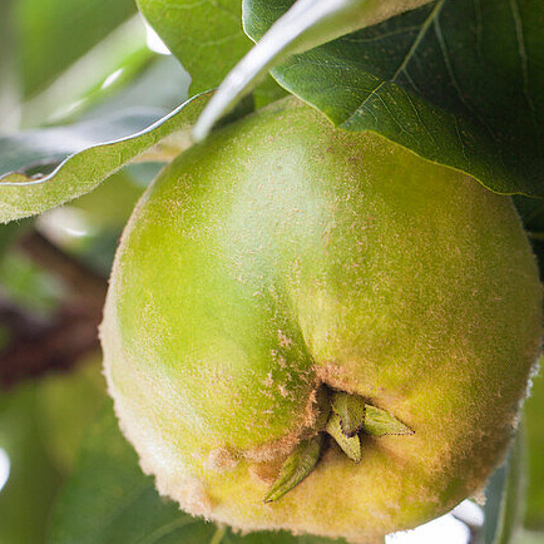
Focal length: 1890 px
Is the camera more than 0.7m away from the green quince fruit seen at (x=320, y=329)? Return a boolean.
false
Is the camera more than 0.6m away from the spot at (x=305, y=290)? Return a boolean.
false
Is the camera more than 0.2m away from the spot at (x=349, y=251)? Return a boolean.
true
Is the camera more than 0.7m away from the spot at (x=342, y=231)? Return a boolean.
false
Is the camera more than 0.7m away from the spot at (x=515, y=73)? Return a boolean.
false
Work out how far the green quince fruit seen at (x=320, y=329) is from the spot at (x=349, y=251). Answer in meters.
Straight line: 0.015m.
